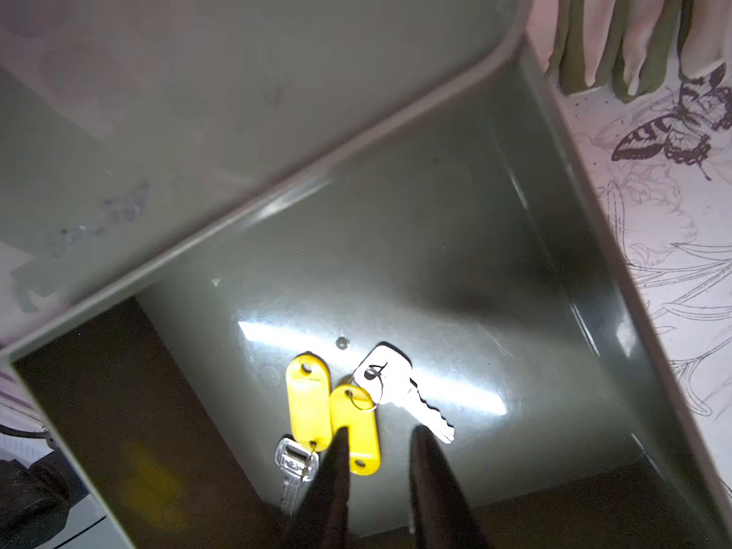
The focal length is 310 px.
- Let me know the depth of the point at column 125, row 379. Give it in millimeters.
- 150 mm
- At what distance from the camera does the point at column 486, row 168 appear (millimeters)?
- 114 mm
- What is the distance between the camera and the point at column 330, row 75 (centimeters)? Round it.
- 7 cm
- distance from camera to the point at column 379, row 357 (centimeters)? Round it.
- 14 cm
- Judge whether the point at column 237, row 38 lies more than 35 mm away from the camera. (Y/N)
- Y
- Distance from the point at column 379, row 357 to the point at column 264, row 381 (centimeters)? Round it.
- 6 cm
